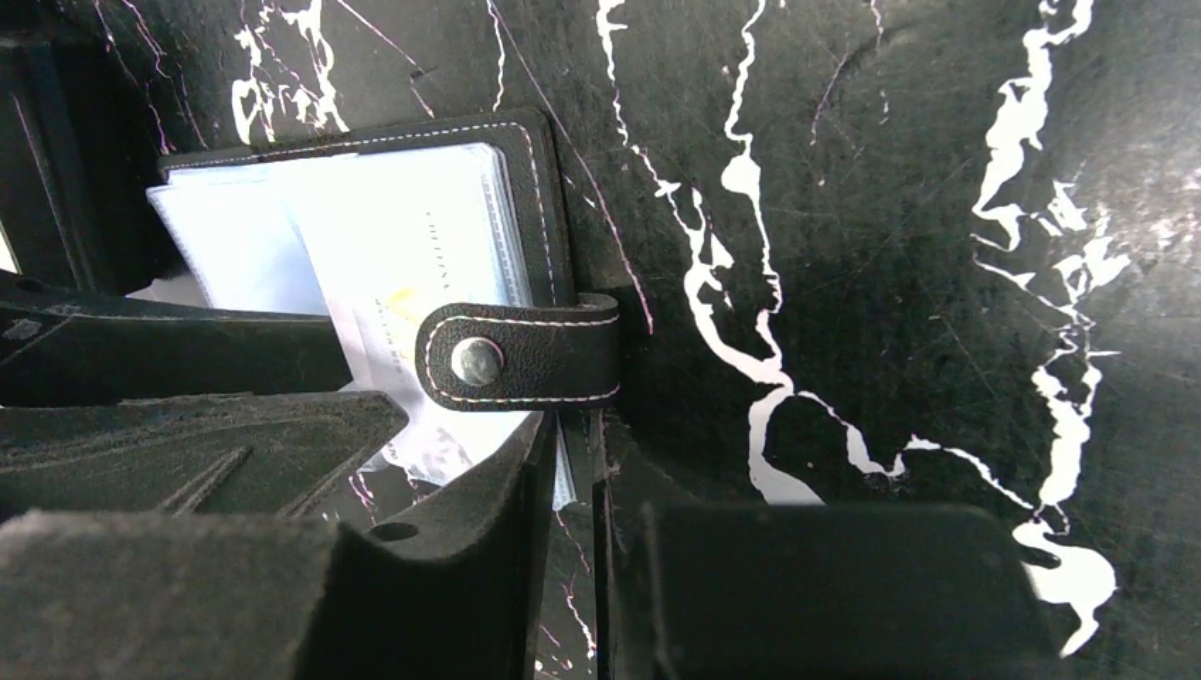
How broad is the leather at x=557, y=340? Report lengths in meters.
That'd be about 0.021 meters.
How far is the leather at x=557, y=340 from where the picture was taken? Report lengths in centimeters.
11.8 centimeters from the camera.
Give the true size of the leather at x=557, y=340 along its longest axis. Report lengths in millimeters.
Around 39 millimeters, longest side.
